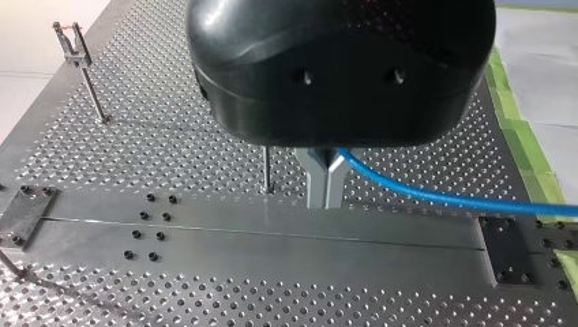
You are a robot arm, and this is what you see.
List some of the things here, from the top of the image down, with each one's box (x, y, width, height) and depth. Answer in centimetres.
1. metal clamp: [53, 22, 56, 101]; 58.5 cm
2. metal post: [80, 68, 26, 55]; 67.1 cm
3. metal post: [262, 146, 11, 47]; 59.0 cm

